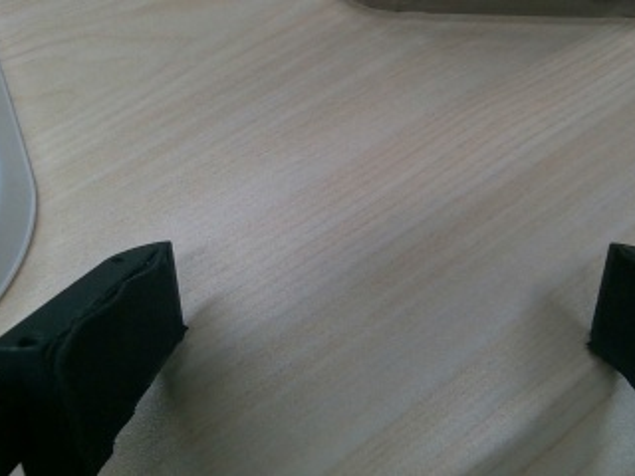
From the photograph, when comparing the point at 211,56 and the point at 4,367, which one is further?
the point at 211,56

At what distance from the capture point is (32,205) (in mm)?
122

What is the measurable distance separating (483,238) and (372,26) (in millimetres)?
83

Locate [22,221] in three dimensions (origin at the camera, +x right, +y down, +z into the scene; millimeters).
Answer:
(-78, -4, 119)

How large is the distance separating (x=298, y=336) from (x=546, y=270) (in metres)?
0.063

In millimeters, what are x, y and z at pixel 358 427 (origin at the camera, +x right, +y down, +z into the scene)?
(9, 41, 93)

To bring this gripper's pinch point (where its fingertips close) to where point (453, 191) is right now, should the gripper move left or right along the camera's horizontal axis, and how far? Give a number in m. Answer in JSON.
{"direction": "right", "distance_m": 0.019}

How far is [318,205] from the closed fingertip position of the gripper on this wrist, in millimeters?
24

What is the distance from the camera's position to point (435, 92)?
5.12 inches

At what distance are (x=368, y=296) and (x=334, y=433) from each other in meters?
0.032

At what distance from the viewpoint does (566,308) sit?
99 mm

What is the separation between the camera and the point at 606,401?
90mm

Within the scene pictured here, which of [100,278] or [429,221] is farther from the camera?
[429,221]

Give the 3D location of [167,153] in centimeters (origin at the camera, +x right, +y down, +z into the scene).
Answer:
(-4.3, -2.4, 12.7)

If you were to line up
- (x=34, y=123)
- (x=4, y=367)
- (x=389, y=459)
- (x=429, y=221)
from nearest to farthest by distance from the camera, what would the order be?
(x=4, y=367), (x=389, y=459), (x=429, y=221), (x=34, y=123)

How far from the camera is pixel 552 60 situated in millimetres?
132

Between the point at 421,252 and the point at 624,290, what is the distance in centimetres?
4.5

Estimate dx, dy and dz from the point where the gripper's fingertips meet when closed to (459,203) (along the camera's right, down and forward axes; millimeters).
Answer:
(21, -17, 1)

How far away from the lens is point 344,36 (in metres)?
0.143

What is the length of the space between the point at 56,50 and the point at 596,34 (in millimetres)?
179

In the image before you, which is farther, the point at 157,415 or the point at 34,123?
the point at 34,123

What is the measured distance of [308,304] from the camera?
0.344 ft

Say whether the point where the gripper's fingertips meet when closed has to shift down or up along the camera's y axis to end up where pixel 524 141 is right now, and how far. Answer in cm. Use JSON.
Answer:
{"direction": "up", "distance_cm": 3.5}

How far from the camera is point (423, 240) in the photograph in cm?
11.0

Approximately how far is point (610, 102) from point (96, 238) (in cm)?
15.3

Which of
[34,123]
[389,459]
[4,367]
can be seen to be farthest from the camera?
[34,123]

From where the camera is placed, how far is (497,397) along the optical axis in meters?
0.093
